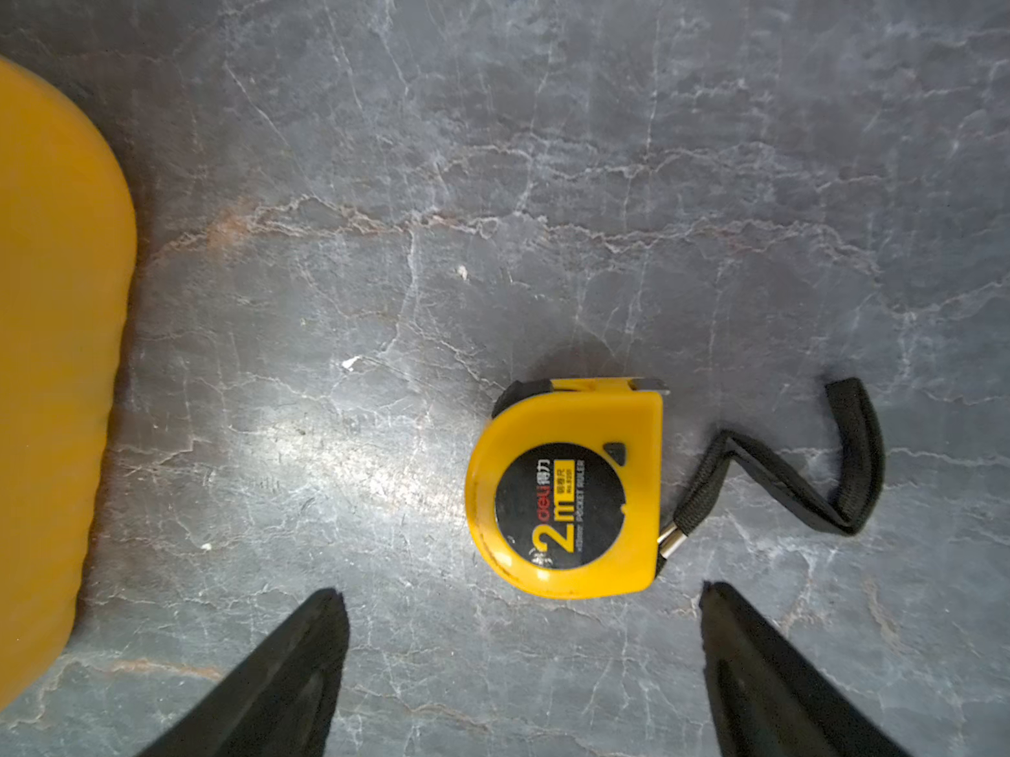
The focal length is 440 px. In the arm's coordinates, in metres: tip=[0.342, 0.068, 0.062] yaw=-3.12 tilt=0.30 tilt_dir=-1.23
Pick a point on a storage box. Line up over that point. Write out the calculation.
Storage box: at (9, 337)
Spot straight below the gripper: (531, 551)
Gap right in the image ~ -0.134 m
Gap up in the image ~ 0.056 m
Image right, in the arm's axes = (cos(yaw), sin(yaw)) = (cos(-3.12), sin(-3.12)) = (-1.000, -0.022)
Image up, in the arm's axes = (-sin(yaw), cos(yaw)) = (0.022, -1.000)
Move = gap right * image right + gap up * image up = -0.134 * (-1.000, -0.022) + 0.056 * (0.022, -1.000) = (0.135, -0.053) m
Target = tip + move = (0.342, 0.068) + (0.135, -0.053) = (0.477, 0.015) m
Length of the move = sqrt(0.135**2 + (-0.053)**2) = 0.145 m
Lined up to begin with (within 0.02 m)? 0.145 >= 0.02, so no
